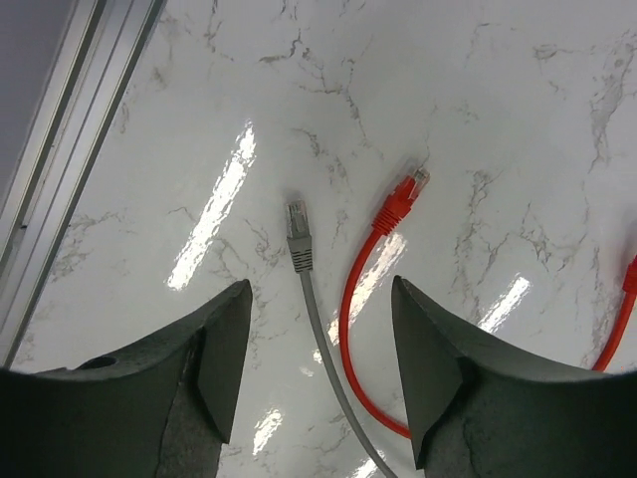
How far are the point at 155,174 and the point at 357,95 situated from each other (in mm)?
121

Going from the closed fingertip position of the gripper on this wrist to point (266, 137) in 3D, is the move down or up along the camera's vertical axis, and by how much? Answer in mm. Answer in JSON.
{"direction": "up", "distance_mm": 76}

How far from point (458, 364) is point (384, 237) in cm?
16.6

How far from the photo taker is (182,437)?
3.05 inches

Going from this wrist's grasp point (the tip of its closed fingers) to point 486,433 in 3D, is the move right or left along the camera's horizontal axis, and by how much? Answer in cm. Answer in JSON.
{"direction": "right", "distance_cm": 2.8}

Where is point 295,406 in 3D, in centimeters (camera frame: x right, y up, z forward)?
(-2.1, -12.0, 28.2)

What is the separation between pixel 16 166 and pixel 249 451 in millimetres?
245

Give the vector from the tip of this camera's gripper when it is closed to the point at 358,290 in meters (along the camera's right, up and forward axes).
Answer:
(0.024, -0.013, 0.102)

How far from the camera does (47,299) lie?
24.3 cm

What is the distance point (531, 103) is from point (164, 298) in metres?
0.247

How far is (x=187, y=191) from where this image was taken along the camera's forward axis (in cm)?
22.4

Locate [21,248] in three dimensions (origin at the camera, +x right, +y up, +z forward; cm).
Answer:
(-18.2, -0.5, 23.2)

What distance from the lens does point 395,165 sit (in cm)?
22.5

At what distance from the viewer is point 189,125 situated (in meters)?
0.212

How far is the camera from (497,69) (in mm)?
209

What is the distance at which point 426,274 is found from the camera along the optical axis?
0.250 m

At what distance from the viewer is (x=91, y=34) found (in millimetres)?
195

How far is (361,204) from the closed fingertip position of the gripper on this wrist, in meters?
0.095

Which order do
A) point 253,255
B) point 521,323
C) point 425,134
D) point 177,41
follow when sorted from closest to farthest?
point 177,41
point 425,134
point 253,255
point 521,323

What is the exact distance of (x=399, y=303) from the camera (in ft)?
0.440

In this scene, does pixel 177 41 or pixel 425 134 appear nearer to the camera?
pixel 177 41

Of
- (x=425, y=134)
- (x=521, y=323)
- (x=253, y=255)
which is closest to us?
(x=425, y=134)

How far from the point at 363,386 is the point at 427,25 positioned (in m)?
0.231

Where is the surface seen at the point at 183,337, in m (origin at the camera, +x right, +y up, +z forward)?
(-0.033, -0.022, 0.091)

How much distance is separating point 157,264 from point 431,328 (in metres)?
0.192

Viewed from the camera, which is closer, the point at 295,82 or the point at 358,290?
the point at 295,82
